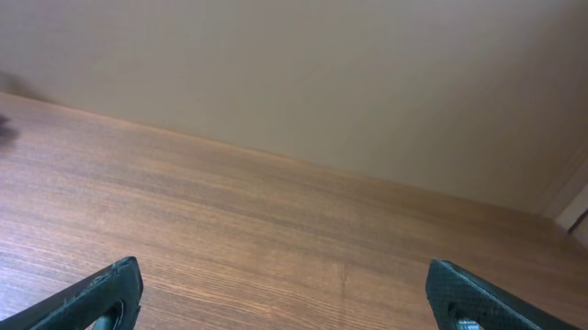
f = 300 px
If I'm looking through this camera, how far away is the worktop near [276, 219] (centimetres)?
It's 42.8cm away.
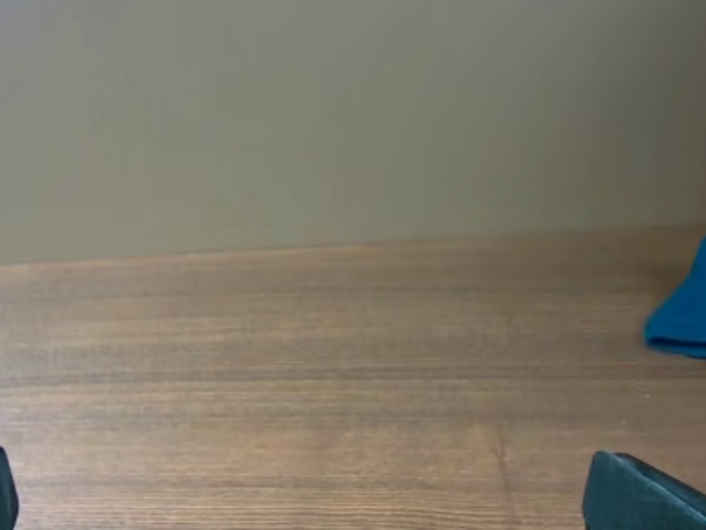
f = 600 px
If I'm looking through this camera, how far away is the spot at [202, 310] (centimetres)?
It's 52.5cm away.
